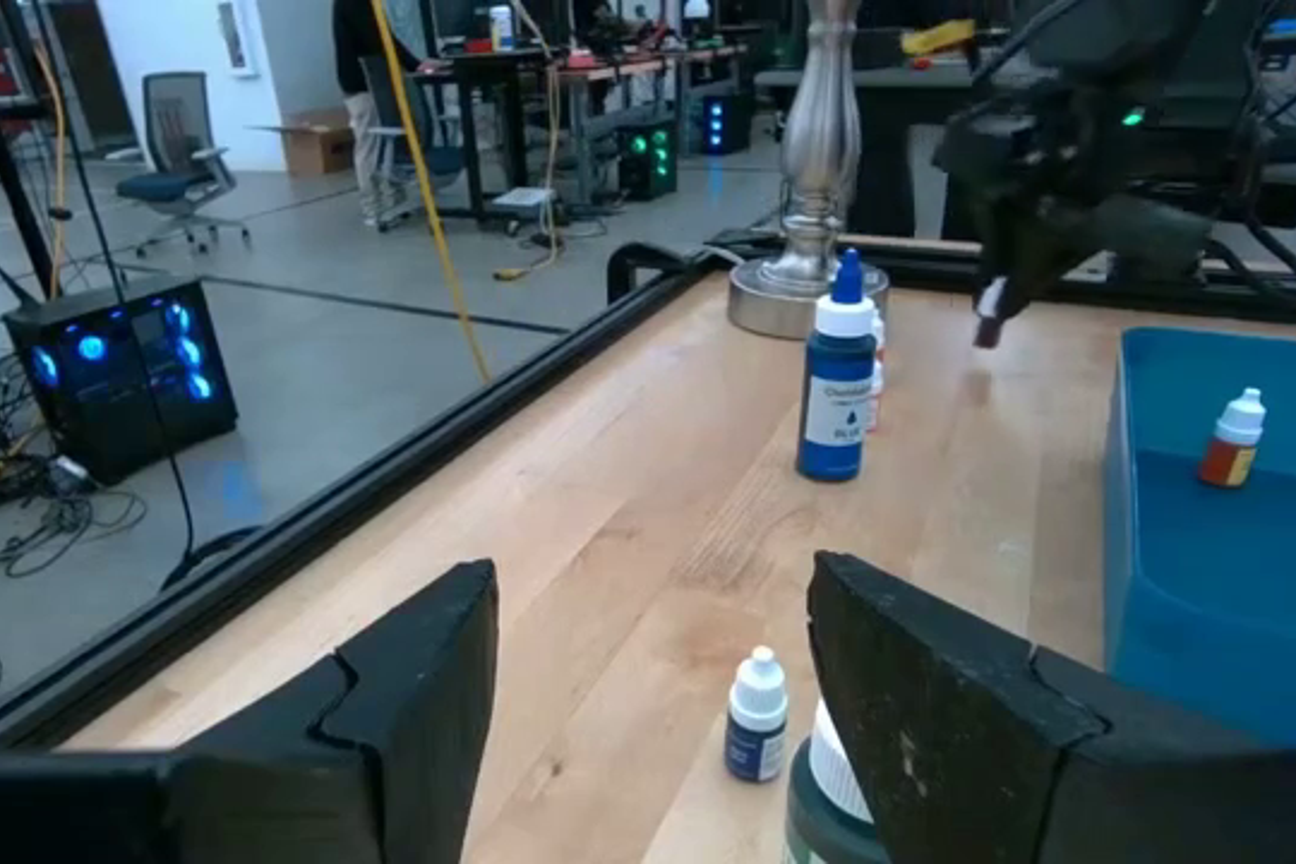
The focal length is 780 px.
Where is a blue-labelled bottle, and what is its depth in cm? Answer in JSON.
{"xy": [838, 370], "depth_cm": 38.6}
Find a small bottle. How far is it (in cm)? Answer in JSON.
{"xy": [1237, 430], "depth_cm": 37.0}
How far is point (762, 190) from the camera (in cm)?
364.4
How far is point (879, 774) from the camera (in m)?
0.085
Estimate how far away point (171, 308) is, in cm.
184.7
